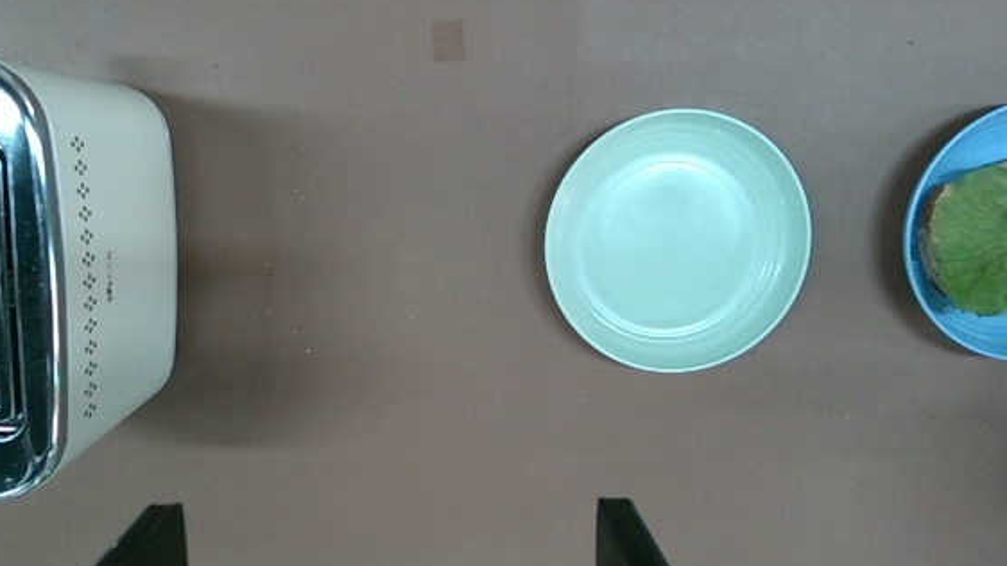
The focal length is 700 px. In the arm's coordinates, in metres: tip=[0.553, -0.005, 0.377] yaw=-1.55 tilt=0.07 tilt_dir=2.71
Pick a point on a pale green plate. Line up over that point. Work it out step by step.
Pale green plate: at (678, 230)
Where the gripper would land: (441, 258)
Gap right in the image ~ 0.182 m
Gap up in the image ~ 0.019 m
Image right, in the arm's axes = (cos(yaw), sin(yaw)) = (cos(-1.55), sin(-1.55)) = (0.021, -1.000)
Image up, in the arm's axes = (-sin(yaw), cos(yaw)) = (1.000, 0.021)
Move = gap right * image right + gap up * image up = 0.182 * (0.021, -1.000) + 0.019 * (1.000, 0.021) = (0.023, -0.182) m
Target = tip + move = (0.553, -0.005) + (0.023, -0.182) = (0.576, -0.187) m
Length of the move = sqrt(0.023**2 + (-0.182)**2) = 0.183 m
Lined up before the move (within 0.02 m)? 0.183 >= 0.02, so no
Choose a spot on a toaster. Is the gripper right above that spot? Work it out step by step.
Toaster: at (17, 185)
Where the gripper would land: (441, 258)
Gap right in the image ~ -0.215 m
Gap up in the image ~ 0.072 m
Image right, in the arm's axes = (cos(yaw), sin(yaw)) = (cos(-1.55), sin(-1.55)) = (0.021, -1.000)
Image up, in the arm's axes = (-sin(yaw), cos(yaw)) = (1.000, 0.021)
Move = gap right * image right + gap up * image up = -0.215 * (0.021, -1.000) + 0.072 * (1.000, 0.021) = (0.067, 0.217) m
Target = tip + move = (0.553, -0.005) + (0.067, 0.217) = (0.620, 0.212) m
Length of the move = sqrt(0.067**2 + 0.217**2) = 0.227 m
Lined up (within 0.02 m)? 0.227 >= 0.02, so no
